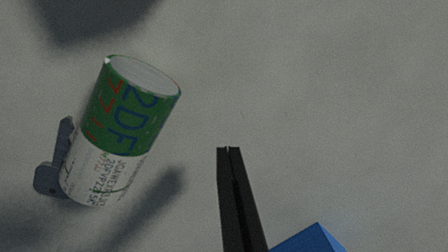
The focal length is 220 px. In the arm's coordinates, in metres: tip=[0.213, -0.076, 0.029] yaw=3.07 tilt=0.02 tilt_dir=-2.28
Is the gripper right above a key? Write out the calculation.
Key: at (51, 169)
Where the gripper would land: (220, 131)
Offset right in the image ~ -0.096 m
Offset up in the image ~ -0.018 m
Image right, in the arm's axes = (cos(yaw), sin(yaw)) = (cos(3.07), sin(3.07)) = (-0.997, 0.072)
Image up, in the arm's axes = (-sin(yaw), cos(yaw)) = (-0.072, -0.997)
Move = offset right * image right + offset up * image up = -0.096 * (-0.997, 0.072) + (-0.018) * (-0.072, -0.997) = (0.097, 0.011) m
Goal = tip + move = (0.213, -0.076) + (0.097, 0.011) = (0.310, -0.065) m
Length of the move = sqrt(0.097**2 + 0.011**2) = 0.098 m
Lined up (within 0.02 m)? 0.098 >= 0.02, so no
